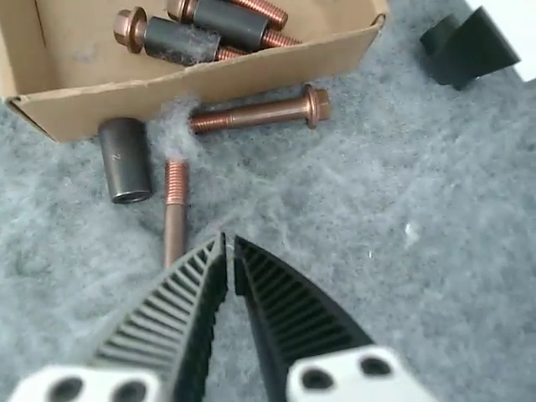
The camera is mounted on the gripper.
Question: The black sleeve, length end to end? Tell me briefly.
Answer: around 3.8 cm

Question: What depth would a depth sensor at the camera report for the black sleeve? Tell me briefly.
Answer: Maybe 16.3 cm.

